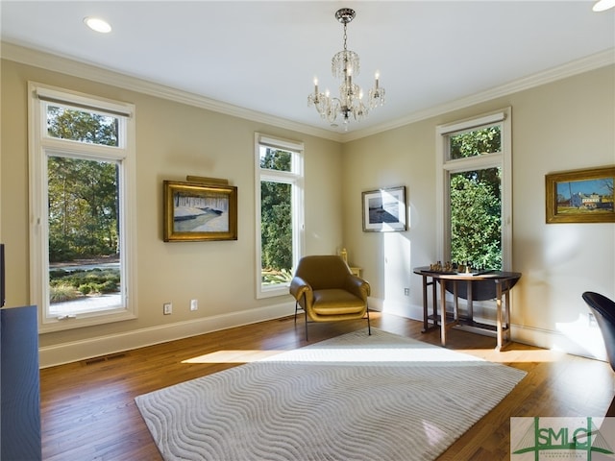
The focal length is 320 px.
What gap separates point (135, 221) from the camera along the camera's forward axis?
3.31m

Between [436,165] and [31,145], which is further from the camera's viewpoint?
[436,165]

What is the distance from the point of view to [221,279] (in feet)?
13.0

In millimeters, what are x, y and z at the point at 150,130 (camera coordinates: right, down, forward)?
(-1676, -1071, 3430)

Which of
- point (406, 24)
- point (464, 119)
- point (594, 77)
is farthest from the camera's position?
point (464, 119)

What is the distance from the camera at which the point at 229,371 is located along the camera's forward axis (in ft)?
8.97

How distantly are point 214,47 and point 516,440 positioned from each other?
351 cm

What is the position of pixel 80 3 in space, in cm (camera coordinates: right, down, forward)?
(-155, -155, 220)

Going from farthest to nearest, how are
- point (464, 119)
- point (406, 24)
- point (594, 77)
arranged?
point (464, 119) > point (594, 77) > point (406, 24)

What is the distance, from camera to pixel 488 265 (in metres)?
3.76

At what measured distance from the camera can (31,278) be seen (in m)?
2.77

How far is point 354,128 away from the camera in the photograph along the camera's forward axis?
4.95 meters

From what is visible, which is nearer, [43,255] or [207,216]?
[43,255]

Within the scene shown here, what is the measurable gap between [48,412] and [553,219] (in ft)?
14.7

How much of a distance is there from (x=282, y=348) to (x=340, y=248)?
230cm

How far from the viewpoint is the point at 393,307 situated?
4.60m

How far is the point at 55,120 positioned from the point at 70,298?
166 cm

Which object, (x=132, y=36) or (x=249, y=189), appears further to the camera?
(x=249, y=189)

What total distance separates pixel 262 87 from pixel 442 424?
3.44m

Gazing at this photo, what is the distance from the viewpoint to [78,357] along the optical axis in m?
3.00

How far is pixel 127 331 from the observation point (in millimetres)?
3283

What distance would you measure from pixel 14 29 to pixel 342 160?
4.05 metres

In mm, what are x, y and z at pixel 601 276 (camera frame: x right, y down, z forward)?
(2646, 411, 2898)
